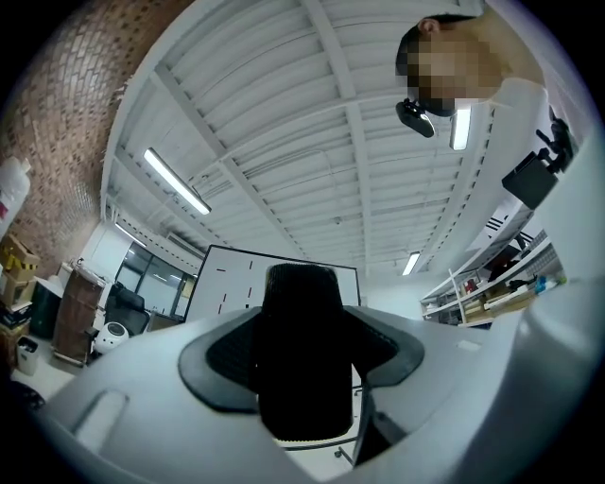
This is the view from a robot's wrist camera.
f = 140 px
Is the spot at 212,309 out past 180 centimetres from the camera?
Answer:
No
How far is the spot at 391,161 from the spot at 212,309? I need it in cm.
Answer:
Approximately 236 centimetres
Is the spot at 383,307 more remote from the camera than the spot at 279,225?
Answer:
Yes
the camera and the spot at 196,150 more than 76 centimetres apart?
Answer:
Yes
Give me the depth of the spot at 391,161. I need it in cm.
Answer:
Approximately 150 centimetres
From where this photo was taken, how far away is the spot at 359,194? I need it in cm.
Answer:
Approximately 201 centimetres
